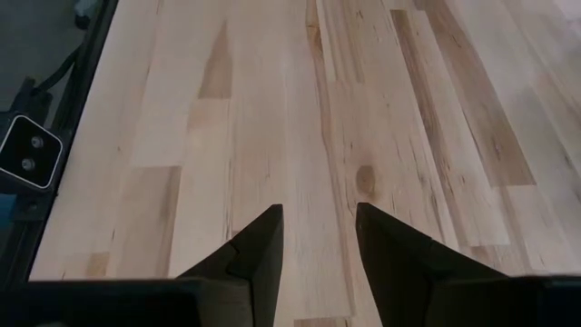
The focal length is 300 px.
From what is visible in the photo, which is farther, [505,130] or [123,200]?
[505,130]

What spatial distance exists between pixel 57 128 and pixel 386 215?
0.288 meters

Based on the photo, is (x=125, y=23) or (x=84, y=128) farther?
(x=125, y=23)

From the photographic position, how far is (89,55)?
0.962 ft

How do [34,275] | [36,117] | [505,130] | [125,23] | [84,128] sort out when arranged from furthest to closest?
[125,23] > [505,130] > [84,128] > [36,117] > [34,275]

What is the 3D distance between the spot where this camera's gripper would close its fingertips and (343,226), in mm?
128

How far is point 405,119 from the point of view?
0.920 ft

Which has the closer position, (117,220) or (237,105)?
(117,220)

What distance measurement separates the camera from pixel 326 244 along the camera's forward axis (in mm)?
223

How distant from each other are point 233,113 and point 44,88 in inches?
6.08

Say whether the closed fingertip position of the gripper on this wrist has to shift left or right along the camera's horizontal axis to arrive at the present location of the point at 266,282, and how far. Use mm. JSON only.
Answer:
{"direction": "left", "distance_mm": 18}

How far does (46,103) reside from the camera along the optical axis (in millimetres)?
238

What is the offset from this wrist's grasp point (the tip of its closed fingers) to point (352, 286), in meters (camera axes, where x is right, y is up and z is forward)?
(0.030, -0.070, 0.102)

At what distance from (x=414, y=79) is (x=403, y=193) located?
0.131 m

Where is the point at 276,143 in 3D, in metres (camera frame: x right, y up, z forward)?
(-0.018, 0.019, 0.261)

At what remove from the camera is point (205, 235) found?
22.1 centimetres

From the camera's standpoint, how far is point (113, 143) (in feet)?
0.825

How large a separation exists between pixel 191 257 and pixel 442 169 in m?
0.220

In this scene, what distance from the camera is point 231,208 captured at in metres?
0.232

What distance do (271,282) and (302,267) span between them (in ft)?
0.470

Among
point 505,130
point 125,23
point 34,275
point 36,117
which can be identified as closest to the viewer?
point 34,275

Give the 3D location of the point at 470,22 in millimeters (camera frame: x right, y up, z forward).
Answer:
(209, 171, 350)

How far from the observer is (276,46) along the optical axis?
31.3 centimetres

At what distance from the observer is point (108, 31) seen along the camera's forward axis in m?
0.310

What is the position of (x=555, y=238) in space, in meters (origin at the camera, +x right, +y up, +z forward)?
(0.210, -0.060, 0.236)

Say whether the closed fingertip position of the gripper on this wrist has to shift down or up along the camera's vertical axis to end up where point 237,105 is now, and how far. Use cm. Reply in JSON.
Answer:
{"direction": "up", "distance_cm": 7.3}

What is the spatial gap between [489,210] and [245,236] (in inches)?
9.57
